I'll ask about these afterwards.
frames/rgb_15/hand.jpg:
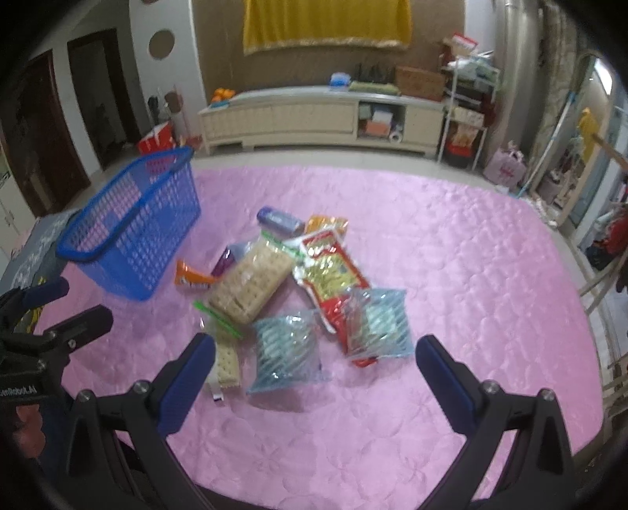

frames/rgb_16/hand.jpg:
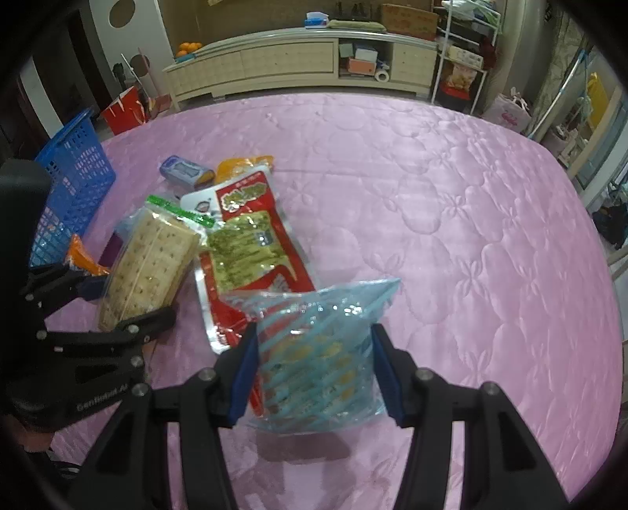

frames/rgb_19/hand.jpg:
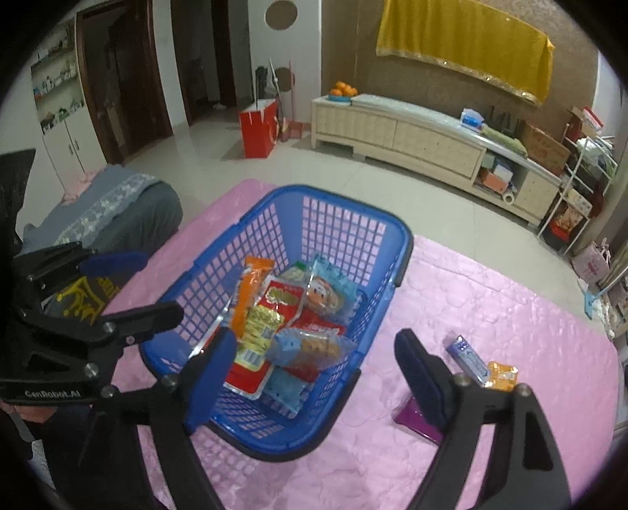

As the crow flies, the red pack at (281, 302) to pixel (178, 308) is 0.153 m.
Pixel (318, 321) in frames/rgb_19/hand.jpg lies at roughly 0.273 m from the camera.
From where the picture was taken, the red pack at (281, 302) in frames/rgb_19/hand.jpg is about 0.260 m away.
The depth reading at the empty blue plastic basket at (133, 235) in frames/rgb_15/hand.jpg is 0.231 m.
